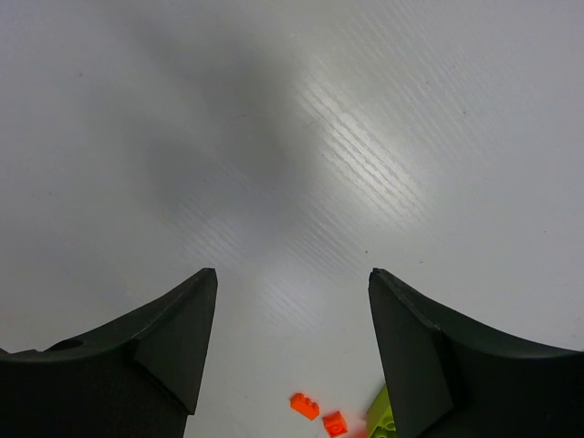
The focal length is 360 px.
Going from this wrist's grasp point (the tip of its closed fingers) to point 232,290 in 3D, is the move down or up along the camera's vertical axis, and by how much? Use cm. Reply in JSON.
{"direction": "down", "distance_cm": 2.6}

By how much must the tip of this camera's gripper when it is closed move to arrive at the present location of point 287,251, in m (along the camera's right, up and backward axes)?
(-0.005, 0.003, -0.096)

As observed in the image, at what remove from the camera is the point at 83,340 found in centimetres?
7.8

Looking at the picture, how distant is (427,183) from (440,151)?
22mm

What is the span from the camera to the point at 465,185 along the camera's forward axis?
0.237m

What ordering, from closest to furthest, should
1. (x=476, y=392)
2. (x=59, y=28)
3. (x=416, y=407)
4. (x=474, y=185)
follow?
(x=476, y=392)
(x=416, y=407)
(x=59, y=28)
(x=474, y=185)

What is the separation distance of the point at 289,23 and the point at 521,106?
15.1cm

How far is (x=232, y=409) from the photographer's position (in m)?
0.290

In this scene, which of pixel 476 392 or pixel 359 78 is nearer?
pixel 476 392

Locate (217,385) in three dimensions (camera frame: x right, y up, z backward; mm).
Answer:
(-64, -128, -281)

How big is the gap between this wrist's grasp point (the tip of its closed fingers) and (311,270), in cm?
10.4

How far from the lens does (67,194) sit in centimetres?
22.3

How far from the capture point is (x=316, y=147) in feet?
0.731

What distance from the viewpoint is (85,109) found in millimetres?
207

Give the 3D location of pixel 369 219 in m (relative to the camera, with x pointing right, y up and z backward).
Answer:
(0.047, 0.003, -0.241)

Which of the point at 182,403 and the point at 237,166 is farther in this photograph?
the point at 237,166

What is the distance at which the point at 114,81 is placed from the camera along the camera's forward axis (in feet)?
0.666

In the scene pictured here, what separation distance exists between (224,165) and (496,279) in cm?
21.1

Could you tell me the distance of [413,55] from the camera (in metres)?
0.208

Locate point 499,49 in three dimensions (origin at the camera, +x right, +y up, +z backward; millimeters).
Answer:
(118, 103, -209)

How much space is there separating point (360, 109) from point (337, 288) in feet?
0.403

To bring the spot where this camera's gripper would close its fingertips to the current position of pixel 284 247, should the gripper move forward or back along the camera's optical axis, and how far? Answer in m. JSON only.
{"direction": "forward", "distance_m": 0.095}

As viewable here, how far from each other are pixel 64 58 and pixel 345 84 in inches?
6.26

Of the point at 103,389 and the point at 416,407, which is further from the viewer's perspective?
the point at 416,407

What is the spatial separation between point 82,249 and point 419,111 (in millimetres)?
234

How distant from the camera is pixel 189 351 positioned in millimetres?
112

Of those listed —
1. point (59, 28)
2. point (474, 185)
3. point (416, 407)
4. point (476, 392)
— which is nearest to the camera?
point (476, 392)
